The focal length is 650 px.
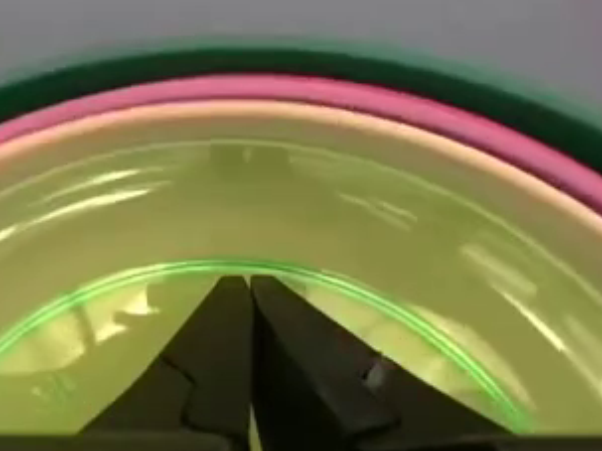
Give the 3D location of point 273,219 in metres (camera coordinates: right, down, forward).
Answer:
(-0.006, -0.001, 0.133)

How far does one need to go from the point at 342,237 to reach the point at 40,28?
3.23 inches

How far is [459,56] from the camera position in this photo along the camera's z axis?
0.145 metres

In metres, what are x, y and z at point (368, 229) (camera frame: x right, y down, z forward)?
(0.013, 0.001, 0.135)

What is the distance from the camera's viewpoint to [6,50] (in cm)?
13.6

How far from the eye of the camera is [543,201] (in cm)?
13.0

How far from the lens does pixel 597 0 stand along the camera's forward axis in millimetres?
149

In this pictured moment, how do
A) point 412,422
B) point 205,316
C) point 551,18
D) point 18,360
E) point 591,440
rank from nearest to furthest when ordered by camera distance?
1. point 591,440
2. point 412,422
3. point 205,316
4. point 18,360
5. point 551,18

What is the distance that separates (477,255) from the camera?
0.136m

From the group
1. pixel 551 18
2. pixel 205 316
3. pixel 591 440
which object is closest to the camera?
pixel 591 440

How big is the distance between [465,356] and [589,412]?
0.081 feet

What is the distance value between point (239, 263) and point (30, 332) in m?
0.046

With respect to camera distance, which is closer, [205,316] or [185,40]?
[205,316]

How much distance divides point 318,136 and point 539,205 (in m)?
0.043

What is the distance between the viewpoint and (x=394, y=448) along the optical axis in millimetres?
57

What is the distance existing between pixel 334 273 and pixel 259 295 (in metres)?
0.042

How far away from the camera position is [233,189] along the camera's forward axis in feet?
0.426

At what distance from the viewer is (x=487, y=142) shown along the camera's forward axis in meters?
0.137

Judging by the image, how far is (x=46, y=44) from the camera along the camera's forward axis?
137 mm

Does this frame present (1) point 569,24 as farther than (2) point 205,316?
Yes

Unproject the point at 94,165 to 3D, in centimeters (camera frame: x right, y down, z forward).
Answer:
(-4.1, -1.2, 12.3)

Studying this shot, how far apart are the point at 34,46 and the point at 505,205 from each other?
0.105 meters

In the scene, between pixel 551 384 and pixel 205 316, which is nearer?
pixel 205 316
